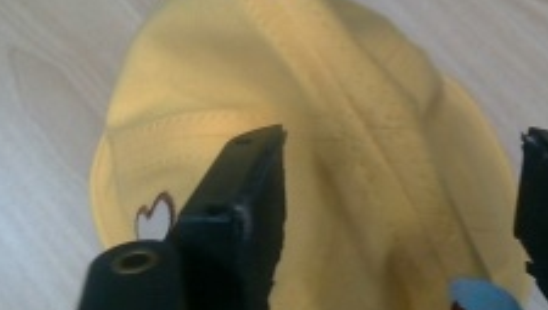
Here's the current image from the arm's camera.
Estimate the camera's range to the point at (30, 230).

It's roughly 0.238 m from the lens.

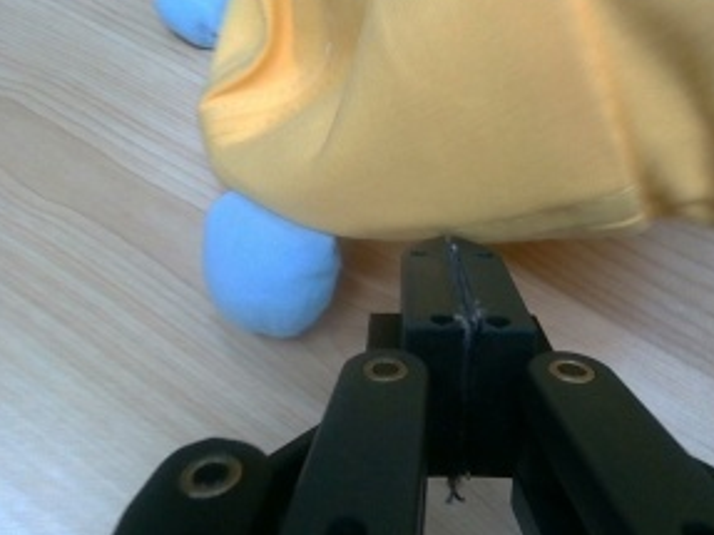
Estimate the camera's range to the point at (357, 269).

It's roughly 0.161 m from the lens.

